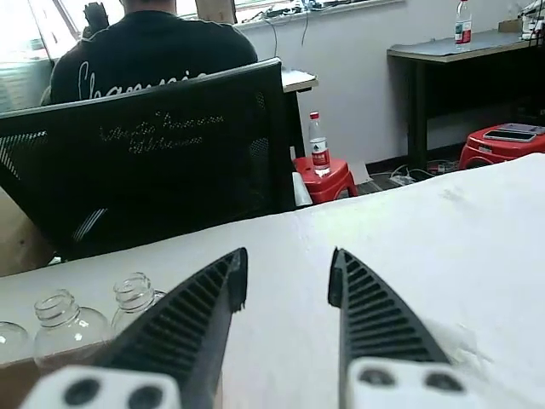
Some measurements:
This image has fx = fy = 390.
Distance from camera to the spot at pixel x=25, y=185 minus distance to the spot at pixel x=98, y=326: what is it, in millimeters?
=> 378 mm
What's the depth to the spot at pixel x=295, y=282, in millimeters?
=> 400 mm
Which has more distance from the camera: the spot at pixel x=490, y=329 or the spot at pixel x=366, y=40?
=> the spot at pixel x=366, y=40
Say whether the spot at pixel x=340, y=32 sits closer to the lens than the spot at pixel x=390, y=167 does.
=> yes
